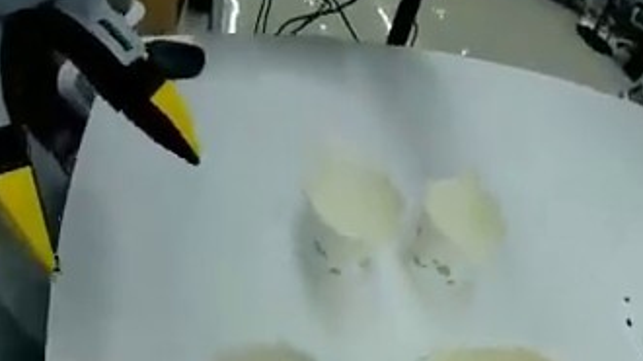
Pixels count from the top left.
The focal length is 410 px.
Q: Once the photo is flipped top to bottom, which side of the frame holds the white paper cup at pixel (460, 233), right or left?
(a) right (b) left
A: a
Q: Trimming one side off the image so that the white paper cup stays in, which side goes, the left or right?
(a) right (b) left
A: b
